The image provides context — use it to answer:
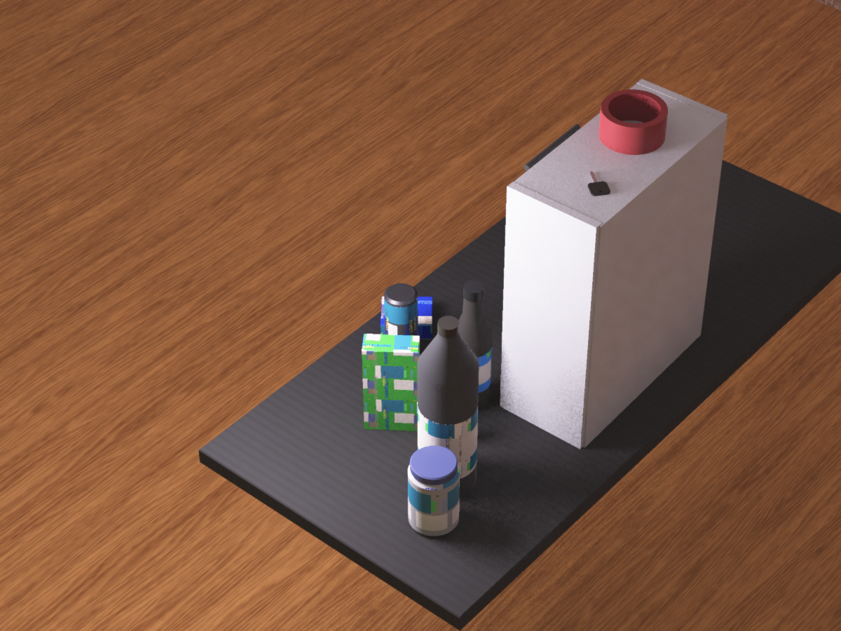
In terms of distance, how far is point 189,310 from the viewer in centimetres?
457.4

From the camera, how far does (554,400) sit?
291.5 centimetres

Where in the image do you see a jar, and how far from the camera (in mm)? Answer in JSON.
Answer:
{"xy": [433, 491], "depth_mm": 2734}

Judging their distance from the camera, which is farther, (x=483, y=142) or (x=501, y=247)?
(x=483, y=142)

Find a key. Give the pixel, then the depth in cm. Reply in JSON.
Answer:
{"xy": [598, 186], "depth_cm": 272.1}

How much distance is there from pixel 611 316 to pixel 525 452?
267mm

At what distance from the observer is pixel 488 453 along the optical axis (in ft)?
9.619

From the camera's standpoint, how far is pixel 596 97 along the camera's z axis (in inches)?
206.29

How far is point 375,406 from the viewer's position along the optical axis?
2.938 metres

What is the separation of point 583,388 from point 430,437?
0.248 m

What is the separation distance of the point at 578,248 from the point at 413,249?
2.058 m

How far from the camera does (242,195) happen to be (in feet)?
16.119

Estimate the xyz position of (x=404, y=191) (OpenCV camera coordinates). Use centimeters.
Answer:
(-4.2, -31.7, 492.2)

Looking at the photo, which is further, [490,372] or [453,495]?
[490,372]

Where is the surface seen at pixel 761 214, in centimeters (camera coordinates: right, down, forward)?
(59.9, -17.8, 337.6)

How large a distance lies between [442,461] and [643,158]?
0.524 m

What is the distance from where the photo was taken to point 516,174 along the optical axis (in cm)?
497.4

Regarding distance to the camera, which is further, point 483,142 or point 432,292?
point 483,142

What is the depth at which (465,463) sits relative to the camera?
2821 millimetres
